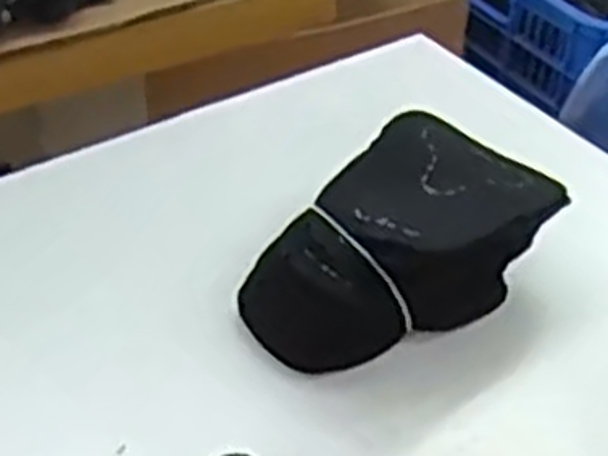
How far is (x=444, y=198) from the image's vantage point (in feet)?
1.814

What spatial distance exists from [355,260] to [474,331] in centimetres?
8.5

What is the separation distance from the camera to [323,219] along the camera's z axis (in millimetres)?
546

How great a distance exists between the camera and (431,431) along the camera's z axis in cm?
52.2

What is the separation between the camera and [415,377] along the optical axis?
545 millimetres

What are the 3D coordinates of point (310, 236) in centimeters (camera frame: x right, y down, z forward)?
(0.3, 0.4, 54.1)

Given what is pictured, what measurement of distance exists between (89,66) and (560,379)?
0.413 metres

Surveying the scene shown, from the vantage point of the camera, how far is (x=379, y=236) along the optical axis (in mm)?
513

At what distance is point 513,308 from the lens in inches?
22.95

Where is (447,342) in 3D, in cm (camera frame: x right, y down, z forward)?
(7.5, 5.9, 56.1)

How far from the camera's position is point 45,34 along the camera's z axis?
73.7 cm

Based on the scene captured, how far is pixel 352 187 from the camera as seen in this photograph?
56.6 cm

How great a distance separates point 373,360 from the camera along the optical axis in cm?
54.6

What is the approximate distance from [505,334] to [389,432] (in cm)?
9.2

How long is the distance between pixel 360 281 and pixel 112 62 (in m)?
0.338

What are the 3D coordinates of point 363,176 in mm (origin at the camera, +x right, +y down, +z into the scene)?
(32, -28, 573)

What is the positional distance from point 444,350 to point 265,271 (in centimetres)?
10.2
